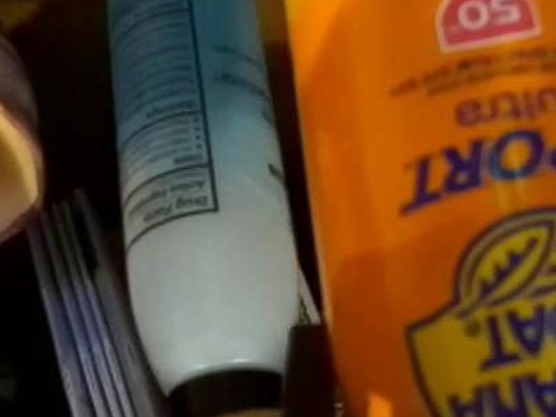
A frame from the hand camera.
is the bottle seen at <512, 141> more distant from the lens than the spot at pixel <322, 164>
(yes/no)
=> no
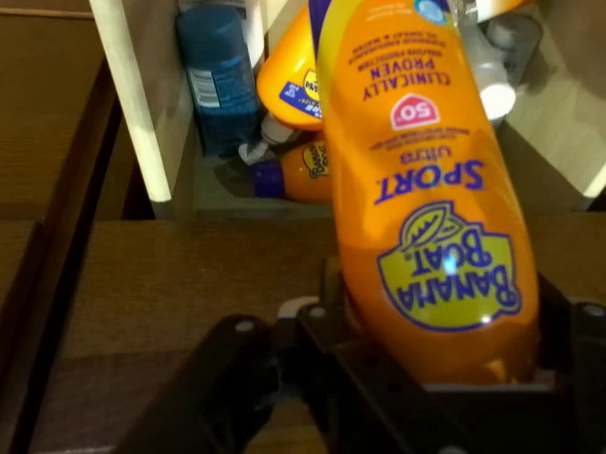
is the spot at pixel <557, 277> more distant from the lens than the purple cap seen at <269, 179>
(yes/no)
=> no
